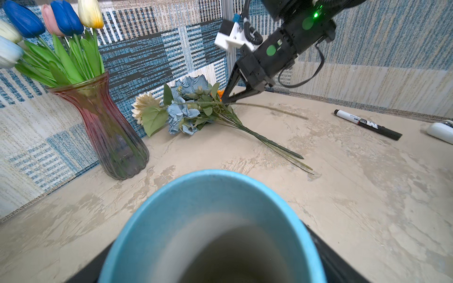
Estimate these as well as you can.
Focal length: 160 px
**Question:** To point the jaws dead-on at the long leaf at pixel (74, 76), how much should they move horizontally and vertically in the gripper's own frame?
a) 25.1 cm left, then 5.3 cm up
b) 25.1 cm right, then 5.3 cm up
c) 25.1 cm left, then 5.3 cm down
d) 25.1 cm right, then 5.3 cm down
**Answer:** a

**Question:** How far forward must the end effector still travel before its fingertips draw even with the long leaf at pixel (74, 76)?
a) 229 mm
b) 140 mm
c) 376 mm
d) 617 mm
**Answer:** a

